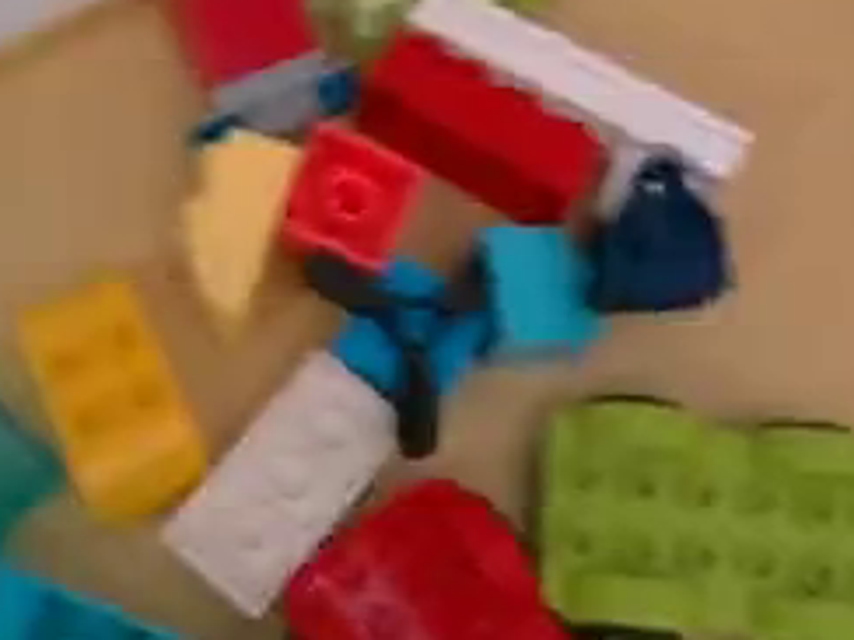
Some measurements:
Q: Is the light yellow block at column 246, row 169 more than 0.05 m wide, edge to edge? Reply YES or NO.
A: NO
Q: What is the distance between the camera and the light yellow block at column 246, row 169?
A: 0.361 m
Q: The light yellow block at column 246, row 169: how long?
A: 0.047 m
